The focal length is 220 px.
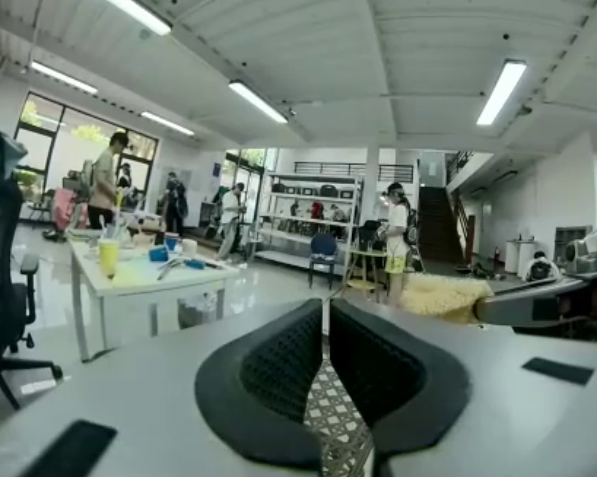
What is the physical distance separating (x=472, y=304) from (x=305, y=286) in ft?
10.614

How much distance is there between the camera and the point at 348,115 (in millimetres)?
3287

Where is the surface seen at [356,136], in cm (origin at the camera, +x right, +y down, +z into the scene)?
(115.4, -201.9, 394.2)

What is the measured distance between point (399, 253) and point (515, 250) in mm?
3471

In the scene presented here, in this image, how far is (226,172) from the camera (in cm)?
520.4

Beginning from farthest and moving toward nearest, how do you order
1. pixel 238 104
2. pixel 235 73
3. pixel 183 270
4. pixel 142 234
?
pixel 238 104 > pixel 235 73 > pixel 142 234 > pixel 183 270

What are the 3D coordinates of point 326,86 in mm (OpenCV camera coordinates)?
(350, -2075, 2539)

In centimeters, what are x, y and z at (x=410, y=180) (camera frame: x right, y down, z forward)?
(287.0, -142.1, 501.9)

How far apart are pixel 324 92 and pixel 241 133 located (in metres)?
2.748

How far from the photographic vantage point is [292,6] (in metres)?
1.280

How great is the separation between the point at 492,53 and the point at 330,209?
134.09 inches

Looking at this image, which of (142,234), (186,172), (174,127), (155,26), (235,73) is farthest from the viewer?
(186,172)

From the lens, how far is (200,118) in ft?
12.944

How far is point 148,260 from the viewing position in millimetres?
886

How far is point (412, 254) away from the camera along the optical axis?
8.324 feet

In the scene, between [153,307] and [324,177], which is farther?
[324,177]

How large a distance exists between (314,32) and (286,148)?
10.142 ft

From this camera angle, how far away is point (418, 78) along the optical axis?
1.911m

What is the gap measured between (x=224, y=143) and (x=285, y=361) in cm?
561.6

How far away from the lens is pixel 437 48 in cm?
138.0

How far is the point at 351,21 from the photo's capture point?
1.340 metres

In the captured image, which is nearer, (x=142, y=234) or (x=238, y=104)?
(x=142, y=234)
